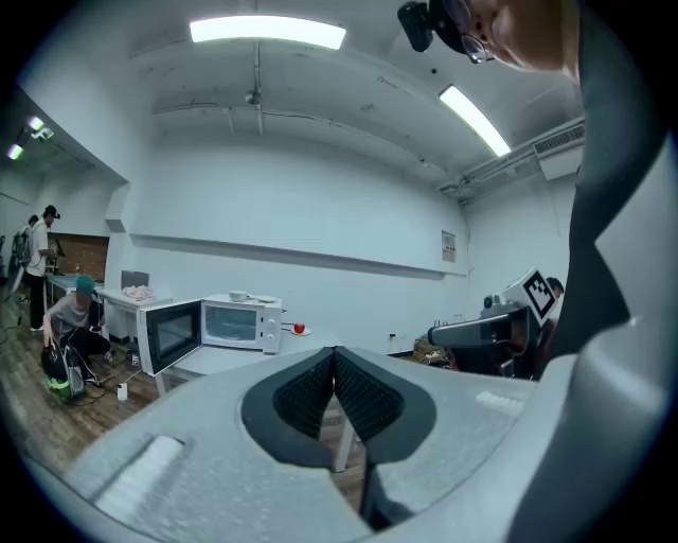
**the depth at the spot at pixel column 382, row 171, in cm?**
About 223.2 centimeters

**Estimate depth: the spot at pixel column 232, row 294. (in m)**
About 0.729 meters

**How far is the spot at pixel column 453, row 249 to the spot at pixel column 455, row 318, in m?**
About 1.395 meters

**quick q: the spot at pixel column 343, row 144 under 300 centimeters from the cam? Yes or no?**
Yes

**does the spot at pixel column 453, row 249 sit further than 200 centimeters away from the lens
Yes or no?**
Yes

